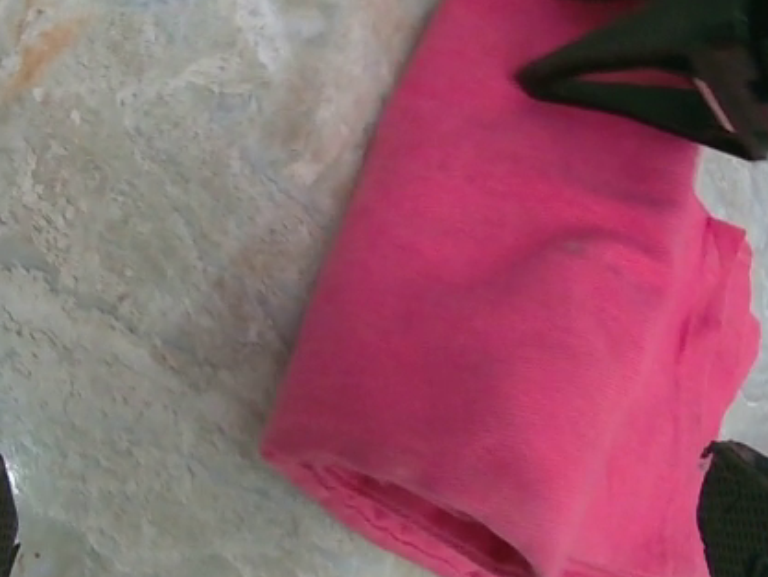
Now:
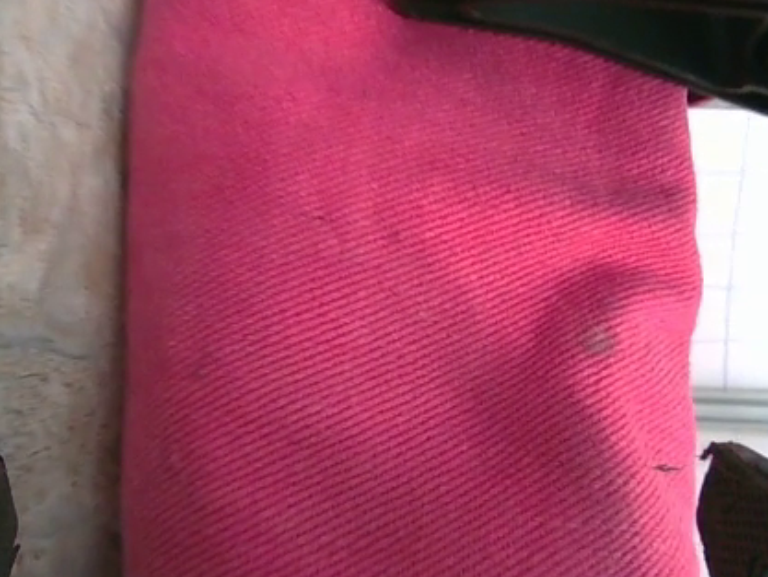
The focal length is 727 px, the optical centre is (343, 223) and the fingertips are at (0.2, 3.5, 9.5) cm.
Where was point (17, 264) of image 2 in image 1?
[304, 168]
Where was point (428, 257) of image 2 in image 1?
[488, 194]
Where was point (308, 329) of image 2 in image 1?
[413, 210]
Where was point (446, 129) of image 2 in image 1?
[524, 146]
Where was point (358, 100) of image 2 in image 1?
[481, 128]
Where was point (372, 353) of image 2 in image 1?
[439, 225]
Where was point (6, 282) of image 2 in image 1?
[298, 173]
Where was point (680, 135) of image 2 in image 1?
[681, 177]
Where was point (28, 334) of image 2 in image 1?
[300, 199]
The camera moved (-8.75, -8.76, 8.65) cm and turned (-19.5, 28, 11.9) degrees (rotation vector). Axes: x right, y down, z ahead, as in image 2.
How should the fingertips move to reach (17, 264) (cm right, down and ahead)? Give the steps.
Same point in image 1: (304, 168)
Lens distortion: small
Corrected for the turn = (304, 168) rotated by (19.5, -28, -11.9) degrees = (-167, -80)
Disparity in y = -80 - 264 = -344 px
Pixels from centre = -80 - 223 = -303 px
Depth = (focal length × move down - pixels from centre × move ahead) / disparity = (727 × (-8.76) - (-303) × 8.65) / (-344) = (-6368.52 - (-2620.95)) / (-344) = -3747.57 / (-344) = 10.9 cm
Right of the camera = (x - centre x) × depth / focal length = (17 - 343) × 10.9 / 727 = -4.9 cm
Down from the camera = (y - centre y) × depth / focal length = (264 - 223) × 10.9 / 727 = 0.6 cm
Offset = (right, down, depth) - fingertips = (-4.9, 0.6, 10.9) - (0.2, 3.5, 9.5) = (-5.1, -2.9, 1.4) cm
Between the fingers? no
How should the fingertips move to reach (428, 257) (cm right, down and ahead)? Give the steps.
Same point in image 1: (488, 194)
Lens distortion: small
Corrected for the turn = (488, 194) rotated by (19.5, -28, -11.9) degrees = (81, -69)
Disparity in x = 81 - 428 = -347 px
Pixels from centre = 81 - 343 = -262 px
Depth = (focal length × move right - pixels from centre × move ahead) / disparity = (727 × (-8.75) - (-262) × 8.65) / (-347) = (-6361.25 - (-2266.3)) / (-347) = -4094.95 / (-347) = 11.8 cm
Right of the camera = (x - centre x) × depth / focal length = (428 - 343) × 11.8 / 727 = 1.4 cm
Down from the camera = (y - centre y) × depth / focal length = (257 - 223) × 11.8 / 727 = 0.6 cm
Offset = (right, down, depth) - fingertips = (1.4, 0.6, 11.8) - (0.2, 3.5, 9.5) = (1.2, -2.9, 2.3) cm
Between the fingers? no
